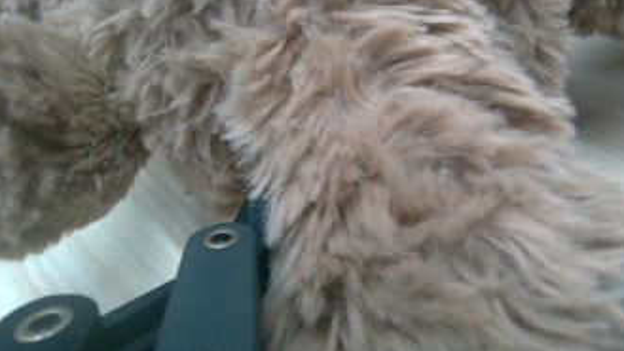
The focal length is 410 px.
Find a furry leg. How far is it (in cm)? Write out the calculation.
Position in the image: (48, 152)
Edges: (49, 31), (49, 243)
Size in pixels = 243 - 31 = 212 px
Actual size: about 5.0 cm
Distance = focal length * actual size / size in pixels = 410 * 5.0 / 212 = 9.7 cm
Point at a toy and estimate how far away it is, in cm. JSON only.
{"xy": [319, 55], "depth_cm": 7.3}
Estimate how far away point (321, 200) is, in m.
0.07
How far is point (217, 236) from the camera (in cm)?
7.7
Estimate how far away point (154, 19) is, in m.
0.09
